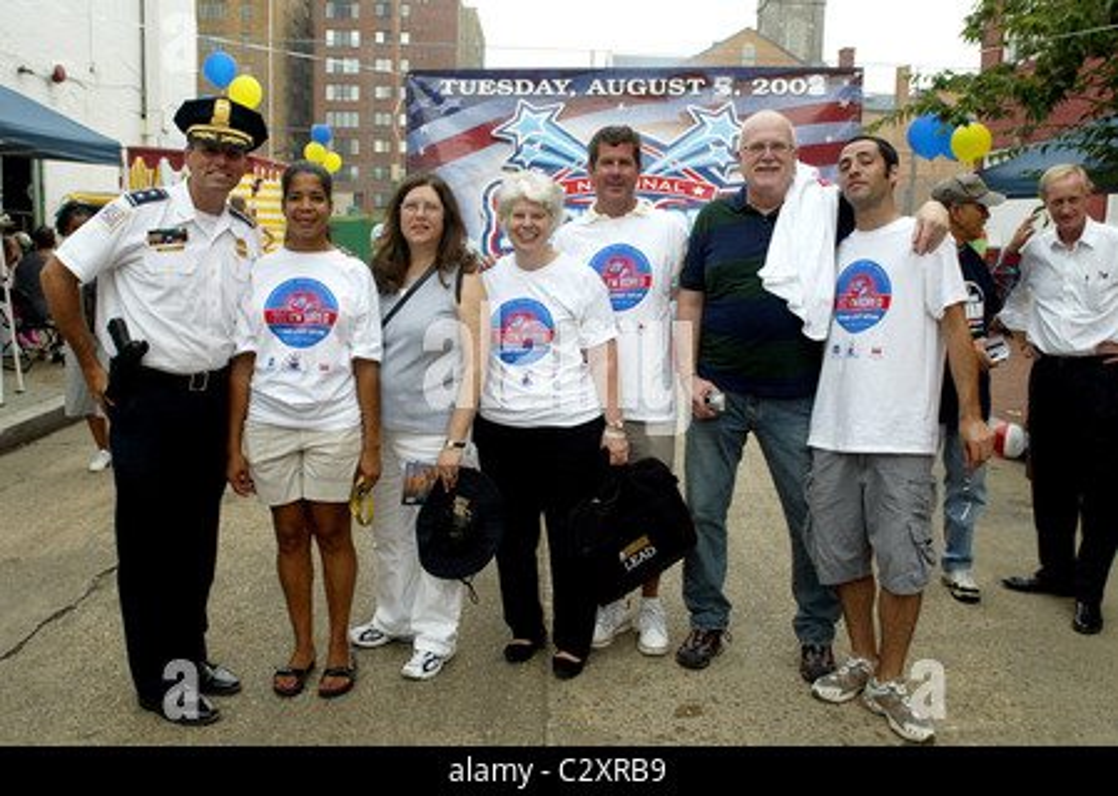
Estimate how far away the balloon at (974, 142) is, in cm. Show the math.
Endpoints: (971, 122), (971, 164)
Actual size ≈ 30.0 cm
Size in the image = 164 - 122 = 42 px
Focal length ≈ 870 px
Depth = focal length * actual size / size in the image = 870 * 30.0 / 42 = 621.4 cm
